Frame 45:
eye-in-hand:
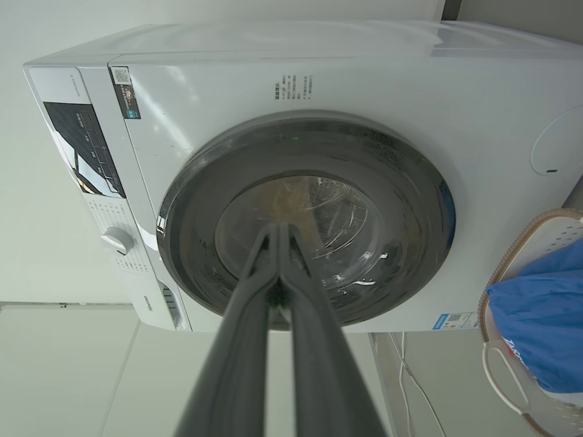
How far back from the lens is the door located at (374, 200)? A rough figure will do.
19 inches

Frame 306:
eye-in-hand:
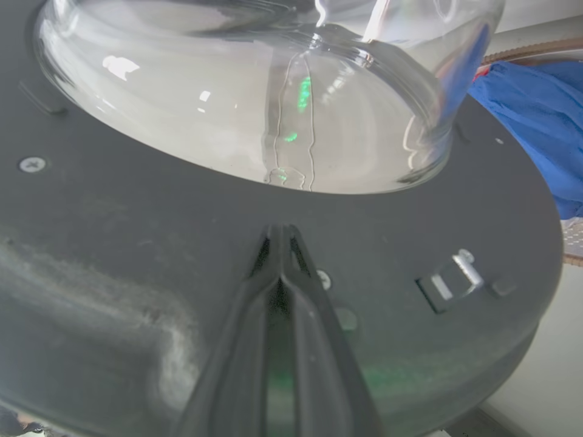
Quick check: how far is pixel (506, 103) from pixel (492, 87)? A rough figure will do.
1 inch

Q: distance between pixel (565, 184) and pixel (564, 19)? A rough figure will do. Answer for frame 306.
9 inches

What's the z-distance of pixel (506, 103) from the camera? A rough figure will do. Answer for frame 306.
16 inches

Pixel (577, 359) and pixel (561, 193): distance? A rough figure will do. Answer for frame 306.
11 inches

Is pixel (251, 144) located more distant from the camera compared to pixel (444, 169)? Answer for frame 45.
nope

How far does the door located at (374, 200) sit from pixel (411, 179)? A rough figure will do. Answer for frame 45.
3 inches

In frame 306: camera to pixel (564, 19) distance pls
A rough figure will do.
15 inches

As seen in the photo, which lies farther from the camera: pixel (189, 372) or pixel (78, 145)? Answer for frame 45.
pixel (189, 372)

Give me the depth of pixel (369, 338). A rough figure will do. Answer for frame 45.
59 inches

